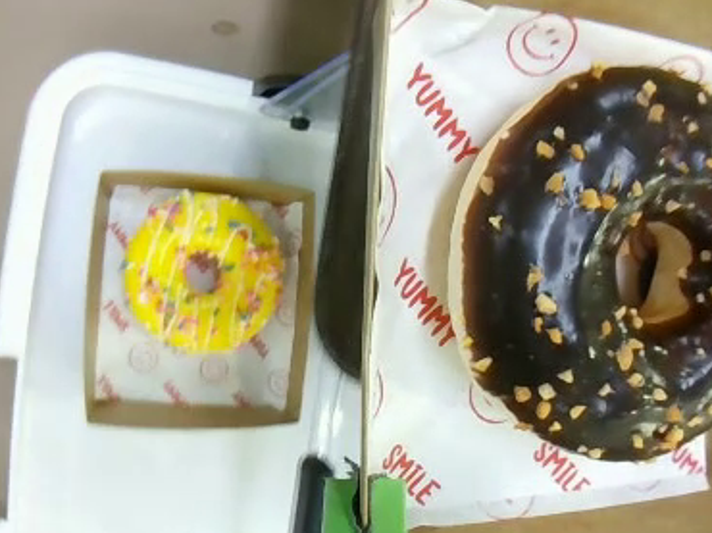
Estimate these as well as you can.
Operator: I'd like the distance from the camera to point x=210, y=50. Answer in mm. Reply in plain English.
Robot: Point x=210, y=50 has a depth from the camera of 426 millimetres.
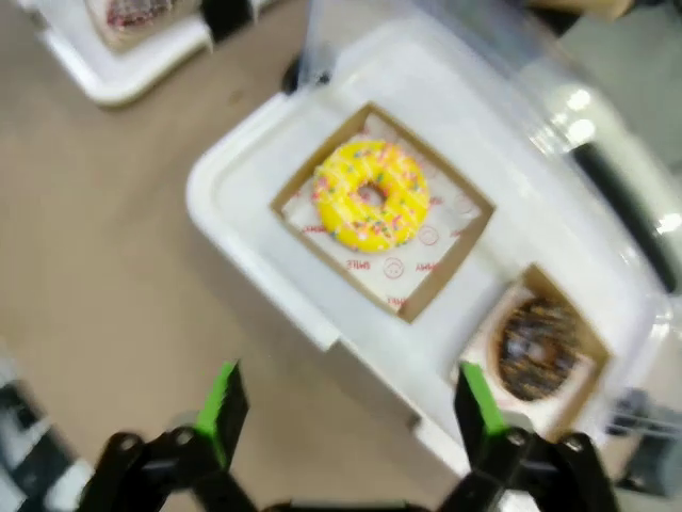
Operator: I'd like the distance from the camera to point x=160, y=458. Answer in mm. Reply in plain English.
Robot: Point x=160, y=458 has a depth from the camera of 86 millimetres.
